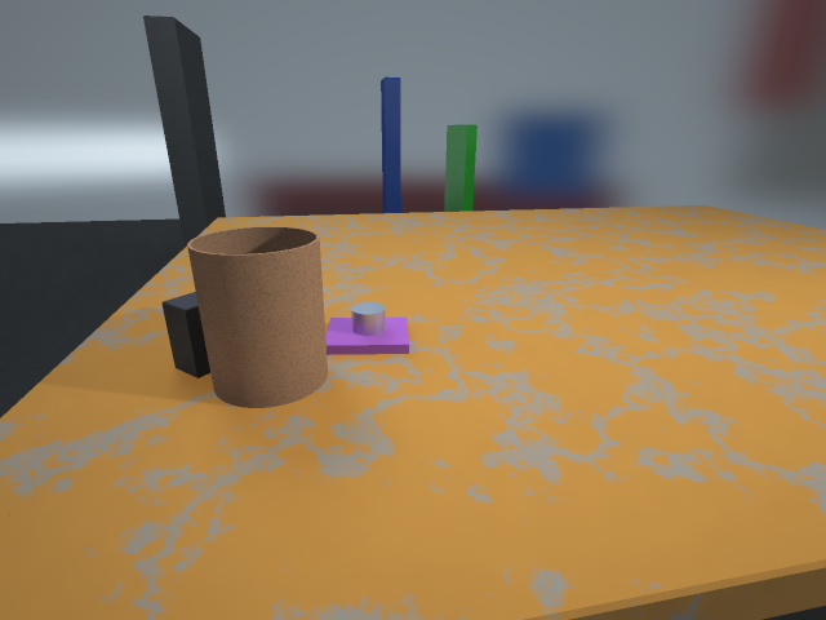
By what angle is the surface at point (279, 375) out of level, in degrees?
90

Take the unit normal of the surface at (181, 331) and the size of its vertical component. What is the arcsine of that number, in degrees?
0

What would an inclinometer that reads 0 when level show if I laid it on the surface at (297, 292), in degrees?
90

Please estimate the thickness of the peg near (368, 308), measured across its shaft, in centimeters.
2.8

